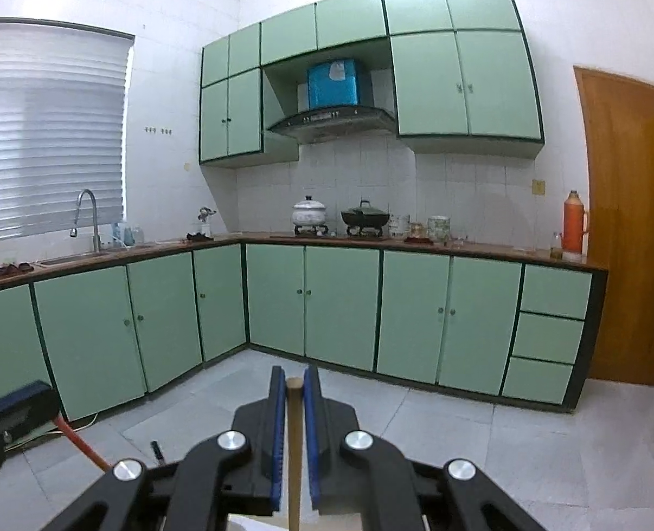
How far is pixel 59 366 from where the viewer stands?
1.07 meters

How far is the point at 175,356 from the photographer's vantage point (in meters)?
1.66

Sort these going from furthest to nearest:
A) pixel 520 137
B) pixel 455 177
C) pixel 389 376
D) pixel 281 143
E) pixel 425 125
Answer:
pixel 281 143, pixel 455 177, pixel 389 376, pixel 425 125, pixel 520 137

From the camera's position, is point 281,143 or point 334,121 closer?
point 334,121

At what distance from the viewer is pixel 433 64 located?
149.0cm

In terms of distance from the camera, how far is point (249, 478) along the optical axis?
66mm

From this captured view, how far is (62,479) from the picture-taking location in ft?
2.57

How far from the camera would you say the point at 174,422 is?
4.353 feet

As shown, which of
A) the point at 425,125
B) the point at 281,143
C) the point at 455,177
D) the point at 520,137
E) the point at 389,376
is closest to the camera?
the point at 520,137

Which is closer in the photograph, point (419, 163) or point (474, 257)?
point (474, 257)

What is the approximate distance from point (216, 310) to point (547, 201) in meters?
2.17

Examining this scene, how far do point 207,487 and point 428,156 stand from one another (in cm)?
221.8

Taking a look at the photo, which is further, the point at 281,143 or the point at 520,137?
the point at 281,143

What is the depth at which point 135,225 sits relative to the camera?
6.367 feet

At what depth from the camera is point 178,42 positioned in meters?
2.01

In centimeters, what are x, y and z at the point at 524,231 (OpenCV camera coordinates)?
(122.2, -23.2, 179.7)

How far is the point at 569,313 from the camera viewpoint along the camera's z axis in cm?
127.1

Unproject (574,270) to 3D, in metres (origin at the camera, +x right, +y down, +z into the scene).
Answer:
(1.161, -0.007, 1.243)

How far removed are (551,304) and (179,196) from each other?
2437 millimetres

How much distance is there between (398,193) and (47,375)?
224.6 centimetres

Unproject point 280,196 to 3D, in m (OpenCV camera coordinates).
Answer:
(-0.360, -0.552, 2.594)

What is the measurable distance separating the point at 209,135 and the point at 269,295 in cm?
131.2

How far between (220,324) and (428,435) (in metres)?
1.39
